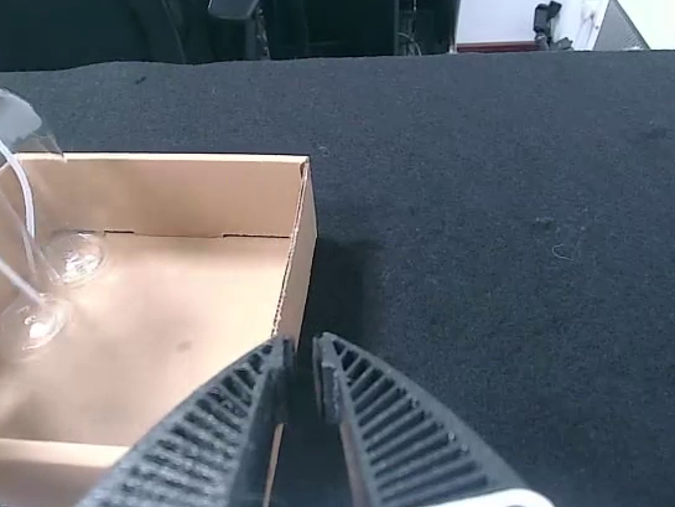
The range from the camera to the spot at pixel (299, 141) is 0.337 m.
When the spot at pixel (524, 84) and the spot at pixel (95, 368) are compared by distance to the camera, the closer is the spot at pixel (95, 368).
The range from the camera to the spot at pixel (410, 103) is 0.355 m.
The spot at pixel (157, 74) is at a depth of 0.397 m.
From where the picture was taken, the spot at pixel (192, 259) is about 0.261 m away.
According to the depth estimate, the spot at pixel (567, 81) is 0.359 m from the camera.
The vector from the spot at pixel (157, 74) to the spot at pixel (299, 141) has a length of 0.133 m.
